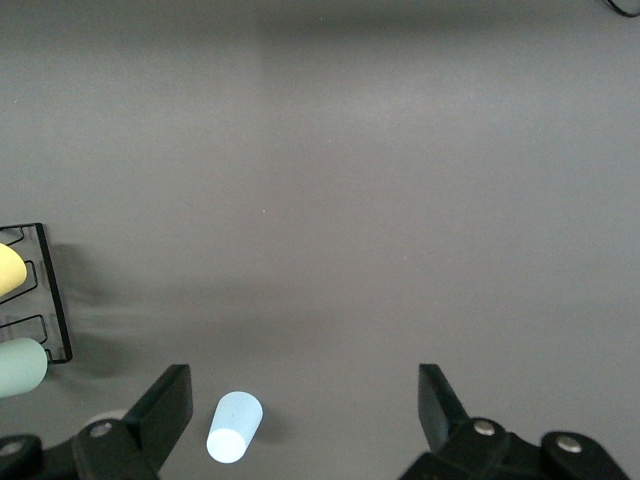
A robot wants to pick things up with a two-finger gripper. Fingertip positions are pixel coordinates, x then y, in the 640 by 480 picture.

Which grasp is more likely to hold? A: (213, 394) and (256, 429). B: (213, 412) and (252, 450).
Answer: B

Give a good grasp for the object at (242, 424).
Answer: [[205, 423], [257, 440]]

